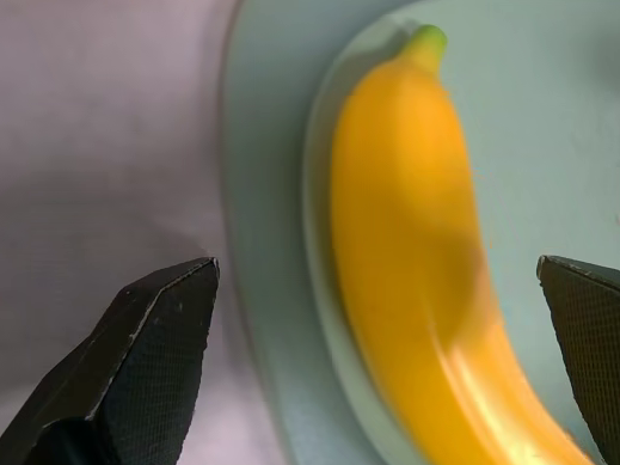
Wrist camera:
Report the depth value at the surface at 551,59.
178 mm.

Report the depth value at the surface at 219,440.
110 mm.

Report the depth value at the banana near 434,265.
98 mm.

